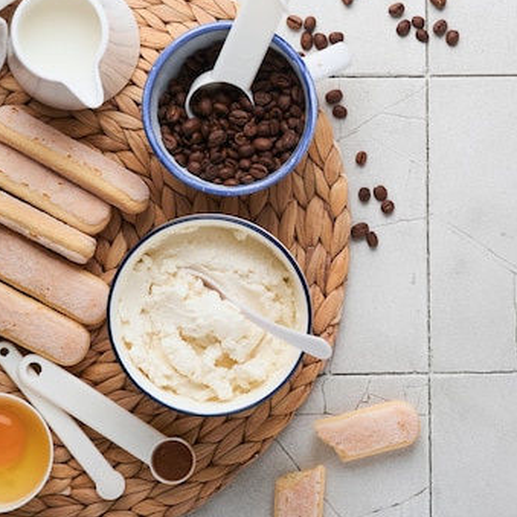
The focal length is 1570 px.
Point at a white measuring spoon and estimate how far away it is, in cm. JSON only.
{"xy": [110, 420], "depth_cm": 99.4}
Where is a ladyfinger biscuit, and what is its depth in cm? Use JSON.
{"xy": [26, 179], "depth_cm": 96.3}
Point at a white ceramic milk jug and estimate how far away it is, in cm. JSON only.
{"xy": [70, 38], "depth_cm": 95.3}
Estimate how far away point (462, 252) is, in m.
1.06
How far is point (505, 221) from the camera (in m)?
1.06
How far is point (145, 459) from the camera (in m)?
1.00
